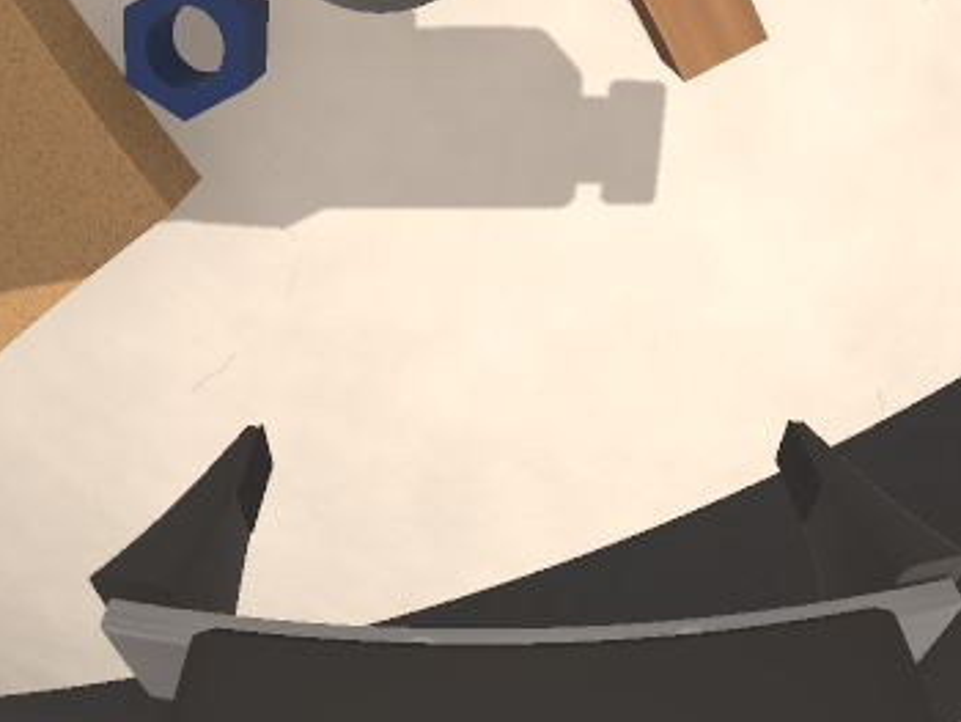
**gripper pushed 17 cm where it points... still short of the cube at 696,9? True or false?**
False.

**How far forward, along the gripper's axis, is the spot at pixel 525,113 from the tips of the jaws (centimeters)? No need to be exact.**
Close to 11 cm.

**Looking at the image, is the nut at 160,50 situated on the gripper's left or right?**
Left for the nut at 160,50.

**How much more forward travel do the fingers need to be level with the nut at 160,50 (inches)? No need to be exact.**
Around 4 in forward.

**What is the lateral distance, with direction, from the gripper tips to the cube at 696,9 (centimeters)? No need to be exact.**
Should be 5 cm to the right.

